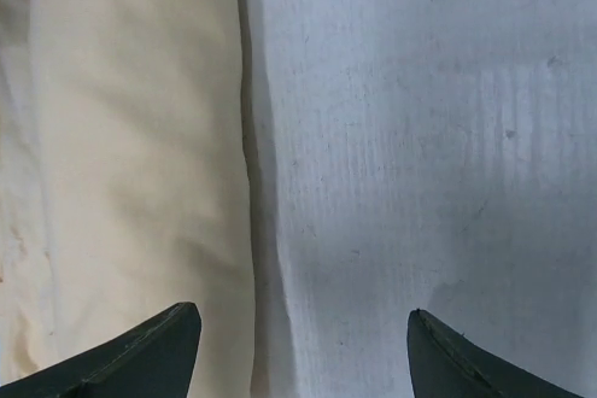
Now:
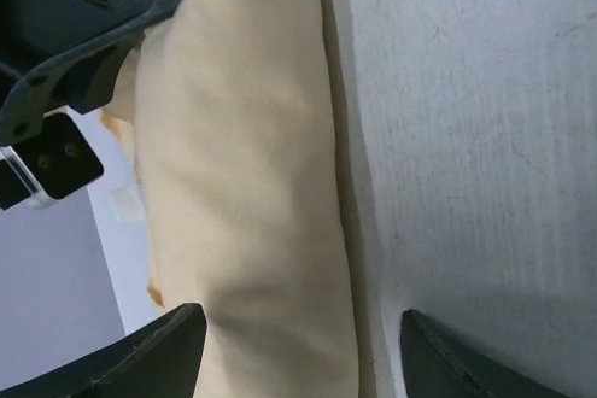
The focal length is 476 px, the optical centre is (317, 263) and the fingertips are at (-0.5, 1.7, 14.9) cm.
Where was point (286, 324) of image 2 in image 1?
[201, 237]
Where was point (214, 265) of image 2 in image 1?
[130, 179]
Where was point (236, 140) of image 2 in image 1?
[161, 59]
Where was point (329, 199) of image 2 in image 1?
[237, 129]
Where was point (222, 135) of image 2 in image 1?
[146, 53]
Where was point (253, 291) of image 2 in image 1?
[171, 202]
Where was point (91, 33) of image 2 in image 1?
out of view
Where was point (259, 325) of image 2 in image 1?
[175, 238]
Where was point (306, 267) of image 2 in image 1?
[220, 183]
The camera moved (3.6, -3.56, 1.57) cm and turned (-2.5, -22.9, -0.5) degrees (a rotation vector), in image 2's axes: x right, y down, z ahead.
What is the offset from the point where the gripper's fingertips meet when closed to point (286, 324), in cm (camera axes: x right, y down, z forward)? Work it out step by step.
In image 1: (201, 237)
Lens distortion: small
Corrected for the turn = (201, 237) rotated by (2.5, 22.9, 0.5) degrees = (394, 216)
Disparity in x = 394 - 286 = 108 px
Pixels from centre = 394 - 317 = 77 px
Depth = (focal length * move right - pixels from centre * move ahead) / disparity = (476 * 3.6 - 77 * 1.57) / 108 = (1713.6 - 120.89) / 108 = 1592.71 / 108 = 14.7 cm
Right of the camera = (x - centre x) * depth / focal length = (286 - 317) * 14.7 / 476 = -1.0 cm
Down from the camera = (y - centre y) * depth / focal length = (324 - 263) * 14.7 / 476 = 1.9 cm
From the fingertips = (right, down, depth) - fingertips = (-1.0, 1.9, 14.7) - (-0.5, 1.7, 14.9) = (-0.5, 0.2, -0.2) cm
Between the fingers? yes
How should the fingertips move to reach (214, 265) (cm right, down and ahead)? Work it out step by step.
In image 1: (130, 179)
Lens distortion: small
Corrected for the turn = (130, 179) rotated by (2.5, 22.9, 0.5) degrees = (329, 163)
Disparity in x = 329 - 214 = 115 px
Pixels from centre = 329 - 317 = 12 px
Depth = (focal length * move right - pixels from centre * move ahead) / disparity = (476 * 3.6 - 12 * 1.57) / 115 = (1713.6 - 18.84) / 115 = 1694.76 / 115 = 14.7 cm
Right of the camera = (x - centre x) * depth / focal length = (214 - 317) * 14.7 / 476 = -3.2 cm
Down from the camera = (y - centre y) * depth / focal length = (265 - 263) * 14.7 / 476 = 0.1 cm
From the fingertips = (right, down, depth) - fingertips = (-3.2, 0.1, 14.7) - (-0.5, 1.7, 14.9) = (-2.7, -1.6, -0.2) cm
Between the fingers? maybe
